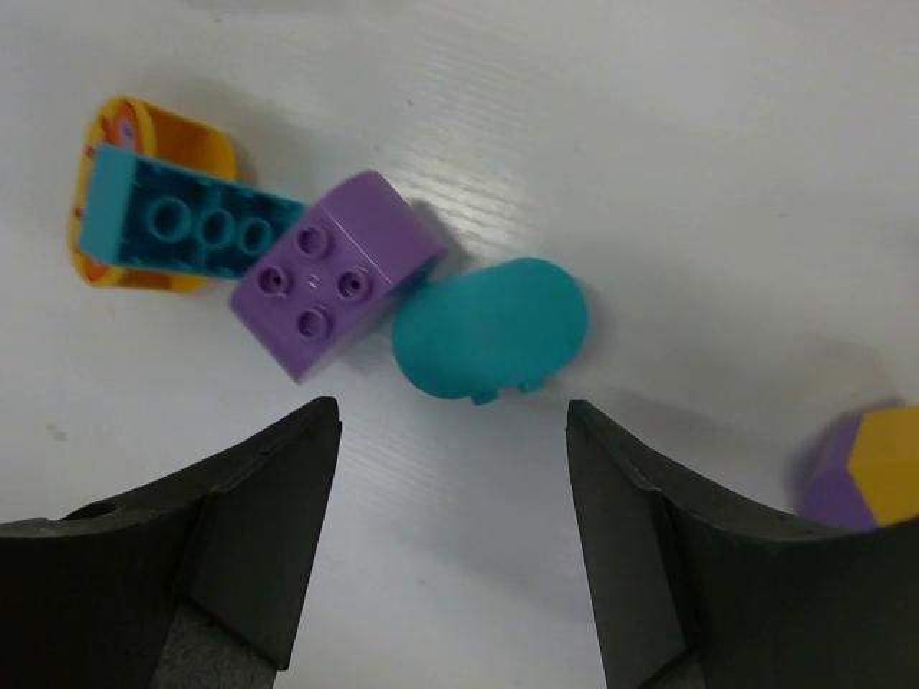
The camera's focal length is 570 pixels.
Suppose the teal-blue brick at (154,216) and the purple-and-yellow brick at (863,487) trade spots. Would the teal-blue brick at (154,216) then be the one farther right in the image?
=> yes
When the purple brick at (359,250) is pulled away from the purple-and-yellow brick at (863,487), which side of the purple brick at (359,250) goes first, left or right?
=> left
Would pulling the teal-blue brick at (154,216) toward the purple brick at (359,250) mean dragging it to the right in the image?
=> yes
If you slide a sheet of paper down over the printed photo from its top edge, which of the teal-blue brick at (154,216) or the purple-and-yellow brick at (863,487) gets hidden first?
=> the teal-blue brick
